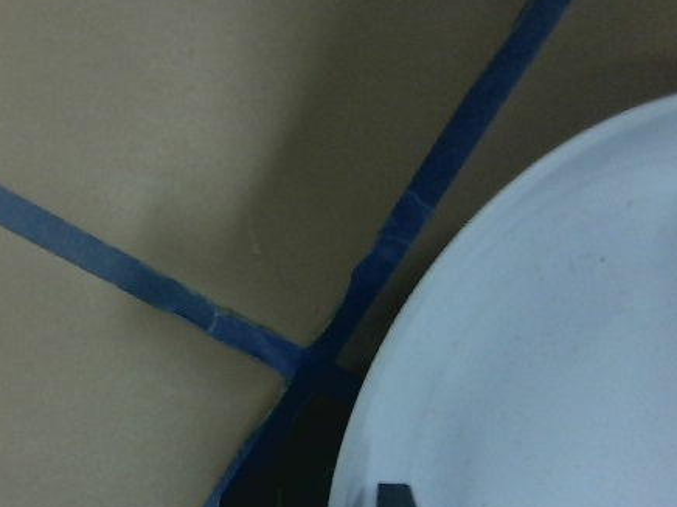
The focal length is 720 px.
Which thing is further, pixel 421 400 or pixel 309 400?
pixel 309 400

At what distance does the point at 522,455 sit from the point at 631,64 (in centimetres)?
10.6

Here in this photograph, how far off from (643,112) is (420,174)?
0.055m

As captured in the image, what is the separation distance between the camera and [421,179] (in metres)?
0.196

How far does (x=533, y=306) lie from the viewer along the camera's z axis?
184 mm

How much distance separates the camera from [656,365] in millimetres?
196

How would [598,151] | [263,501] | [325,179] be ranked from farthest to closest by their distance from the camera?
[325,179]
[598,151]
[263,501]

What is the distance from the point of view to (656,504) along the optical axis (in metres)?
0.201

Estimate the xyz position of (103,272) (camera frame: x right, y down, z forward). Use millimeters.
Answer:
(-64, 5, 193)

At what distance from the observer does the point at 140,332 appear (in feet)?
0.650

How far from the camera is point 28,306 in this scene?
0.192 m

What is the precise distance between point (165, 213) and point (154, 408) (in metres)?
0.058

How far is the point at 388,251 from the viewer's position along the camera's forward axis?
7.87 inches

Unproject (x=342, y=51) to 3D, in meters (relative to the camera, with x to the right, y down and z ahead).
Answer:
(0.001, -0.051, 0.185)

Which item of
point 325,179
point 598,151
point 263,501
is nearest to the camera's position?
point 263,501

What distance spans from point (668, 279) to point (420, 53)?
0.087 meters

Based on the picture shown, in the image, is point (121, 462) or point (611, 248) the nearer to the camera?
point (611, 248)

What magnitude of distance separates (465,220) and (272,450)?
0.086 m

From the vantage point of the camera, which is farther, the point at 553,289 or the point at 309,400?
the point at 309,400

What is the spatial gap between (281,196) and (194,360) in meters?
0.053

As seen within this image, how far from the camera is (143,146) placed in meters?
0.185

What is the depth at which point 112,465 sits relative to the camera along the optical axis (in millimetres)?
207

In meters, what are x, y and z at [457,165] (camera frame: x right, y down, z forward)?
(0.032, -0.024, 0.196)
